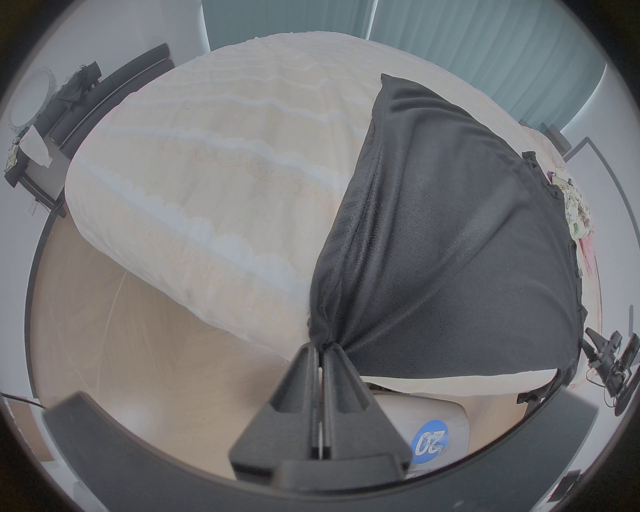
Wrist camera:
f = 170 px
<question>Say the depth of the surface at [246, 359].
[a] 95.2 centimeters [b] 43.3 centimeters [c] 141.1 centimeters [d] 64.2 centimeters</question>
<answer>b</answer>
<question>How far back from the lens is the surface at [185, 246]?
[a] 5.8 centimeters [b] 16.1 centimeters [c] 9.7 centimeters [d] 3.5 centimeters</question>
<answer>c</answer>
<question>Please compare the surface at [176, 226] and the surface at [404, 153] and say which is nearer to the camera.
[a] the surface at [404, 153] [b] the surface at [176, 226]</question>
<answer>b</answer>
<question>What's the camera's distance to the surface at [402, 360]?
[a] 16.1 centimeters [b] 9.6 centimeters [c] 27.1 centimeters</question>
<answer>b</answer>
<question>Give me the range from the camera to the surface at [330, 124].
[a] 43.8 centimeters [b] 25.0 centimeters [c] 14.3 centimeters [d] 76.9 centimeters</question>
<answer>c</answer>
